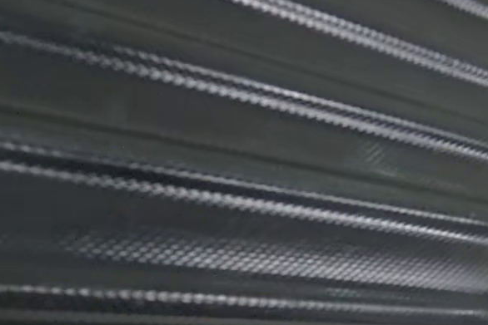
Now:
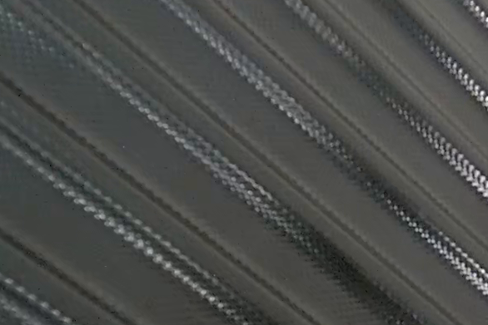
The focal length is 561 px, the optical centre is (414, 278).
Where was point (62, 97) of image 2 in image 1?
out of view
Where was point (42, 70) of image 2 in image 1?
out of view
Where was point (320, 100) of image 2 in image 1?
out of view
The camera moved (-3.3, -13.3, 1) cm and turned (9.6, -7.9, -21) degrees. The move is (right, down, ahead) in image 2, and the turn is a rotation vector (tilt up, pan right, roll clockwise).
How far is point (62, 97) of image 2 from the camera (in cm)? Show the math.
Same point in image 1: out of view, so can't triangulate
Depth by eye ≈ 9.3 cm
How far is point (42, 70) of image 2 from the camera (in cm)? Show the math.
Same point in image 1: out of view, so can't triangulate
Depth by eye ≈ 9.2 cm
